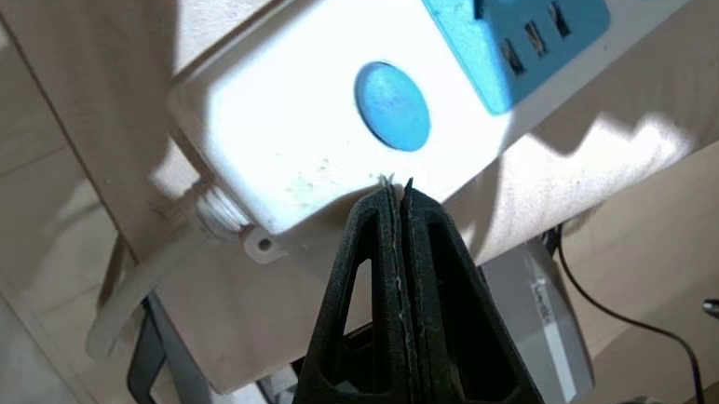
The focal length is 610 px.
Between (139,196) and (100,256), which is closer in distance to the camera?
(139,196)

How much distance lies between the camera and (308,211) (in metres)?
0.134

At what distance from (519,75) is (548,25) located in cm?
1.3

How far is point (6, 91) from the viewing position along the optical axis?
0.774 m

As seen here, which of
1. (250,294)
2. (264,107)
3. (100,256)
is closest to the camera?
(264,107)

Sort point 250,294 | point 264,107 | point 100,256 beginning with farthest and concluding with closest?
point 100,256
point 250,294
point 264,107

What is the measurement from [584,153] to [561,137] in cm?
1.1

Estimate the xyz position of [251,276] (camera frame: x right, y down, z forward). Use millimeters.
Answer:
(-30, 20, 165)

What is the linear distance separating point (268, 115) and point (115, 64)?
0.042 metres

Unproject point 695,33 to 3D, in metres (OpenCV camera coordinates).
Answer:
(0.107, -0.054, 0.197)

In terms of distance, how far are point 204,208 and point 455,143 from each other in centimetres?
6.0

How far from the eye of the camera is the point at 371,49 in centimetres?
13.2

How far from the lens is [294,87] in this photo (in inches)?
5.02

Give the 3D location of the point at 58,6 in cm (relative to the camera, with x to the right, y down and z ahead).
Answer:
(-6.6, -4.3, 13.2)

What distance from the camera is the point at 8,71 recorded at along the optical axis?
77.0cm

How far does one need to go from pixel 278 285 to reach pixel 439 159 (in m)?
0.059

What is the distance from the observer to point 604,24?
14.9 centimetres

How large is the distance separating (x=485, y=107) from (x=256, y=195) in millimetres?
57

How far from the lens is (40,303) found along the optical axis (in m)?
0.863

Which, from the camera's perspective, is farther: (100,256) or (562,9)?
(100,256)

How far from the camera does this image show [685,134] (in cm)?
20.9

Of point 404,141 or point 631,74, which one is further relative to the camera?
point 631,74

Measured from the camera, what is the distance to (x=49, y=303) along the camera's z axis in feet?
2.846
